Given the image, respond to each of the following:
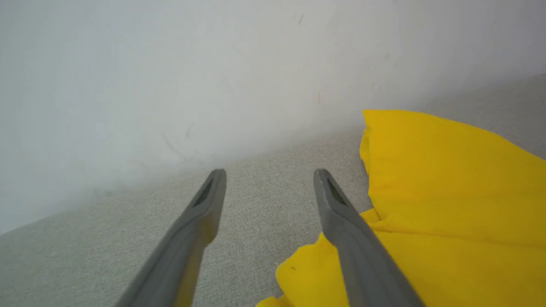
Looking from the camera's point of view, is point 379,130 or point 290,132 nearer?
point 379,130

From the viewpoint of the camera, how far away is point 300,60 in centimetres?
33.1

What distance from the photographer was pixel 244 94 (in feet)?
1.141

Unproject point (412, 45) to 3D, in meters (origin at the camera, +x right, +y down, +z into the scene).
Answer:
(0.225, -0.175, 0.352)

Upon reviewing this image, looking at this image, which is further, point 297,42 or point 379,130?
point 297,42

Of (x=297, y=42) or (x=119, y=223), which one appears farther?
(x=297, y=42)

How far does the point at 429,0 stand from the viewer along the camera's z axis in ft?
1.011

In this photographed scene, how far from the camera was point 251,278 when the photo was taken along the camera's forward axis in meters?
0.177

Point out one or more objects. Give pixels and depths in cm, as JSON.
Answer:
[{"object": "pale wall", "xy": [169, 52], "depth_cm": 28.8}]

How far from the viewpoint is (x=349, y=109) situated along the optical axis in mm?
409

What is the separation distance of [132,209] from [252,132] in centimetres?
20.8

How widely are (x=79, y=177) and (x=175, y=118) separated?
0.657 feet

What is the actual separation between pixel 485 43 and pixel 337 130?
0.307m

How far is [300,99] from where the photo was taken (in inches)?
14.78

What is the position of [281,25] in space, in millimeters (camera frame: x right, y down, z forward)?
(12, -170, 294)

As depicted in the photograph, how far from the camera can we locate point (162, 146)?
376mm

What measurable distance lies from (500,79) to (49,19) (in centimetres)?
75.9

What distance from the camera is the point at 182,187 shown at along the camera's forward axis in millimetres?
284
